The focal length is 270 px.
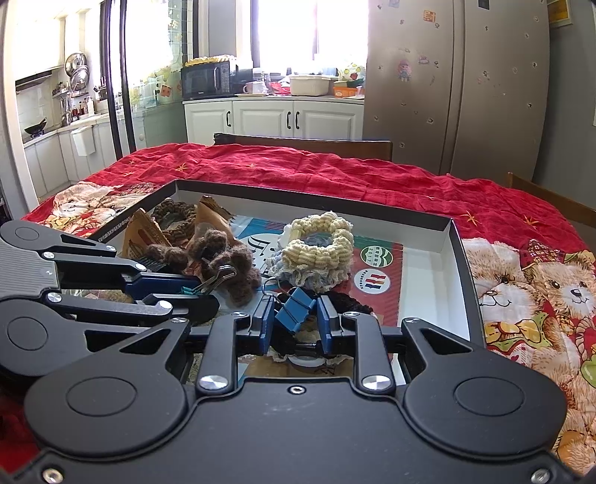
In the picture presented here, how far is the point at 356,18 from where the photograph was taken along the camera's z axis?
152.4 cm

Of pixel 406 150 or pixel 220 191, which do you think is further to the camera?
pixel 406 150

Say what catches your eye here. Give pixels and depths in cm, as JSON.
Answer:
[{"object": "cream crocheted scrunchie", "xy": [320, 238], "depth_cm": 22.4}, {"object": "shallow black box", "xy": [456, 238], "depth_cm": 21.1}, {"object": "brown fuzzy hair clip", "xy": [224, 257], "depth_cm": 17.7}, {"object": "blue binder clip", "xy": [296, 307], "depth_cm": 13.8}, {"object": "small teal binder clip", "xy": [190, 289], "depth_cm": 17.0}]

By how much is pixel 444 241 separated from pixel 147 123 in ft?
7.137

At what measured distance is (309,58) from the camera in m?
1.815

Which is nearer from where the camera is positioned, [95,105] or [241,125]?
[241,125]

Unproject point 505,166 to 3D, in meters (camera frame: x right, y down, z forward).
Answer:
(0.987, -0.318, 1.006)

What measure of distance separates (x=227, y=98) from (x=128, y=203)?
1.613 metres

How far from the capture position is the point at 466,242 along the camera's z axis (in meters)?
0.261

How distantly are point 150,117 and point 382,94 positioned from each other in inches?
65.99

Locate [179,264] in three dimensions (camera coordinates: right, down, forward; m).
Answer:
(-0.087, 0.022, 0.195)

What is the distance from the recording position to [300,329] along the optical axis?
0.148m

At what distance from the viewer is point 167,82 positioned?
1.776 meters

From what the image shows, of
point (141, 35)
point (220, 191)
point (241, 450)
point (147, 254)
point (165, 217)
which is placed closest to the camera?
point (241, 450)

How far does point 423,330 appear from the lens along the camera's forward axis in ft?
0.259

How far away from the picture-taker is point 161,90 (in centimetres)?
178.9

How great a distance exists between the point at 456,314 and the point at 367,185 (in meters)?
0.264

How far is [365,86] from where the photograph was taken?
109.9cm
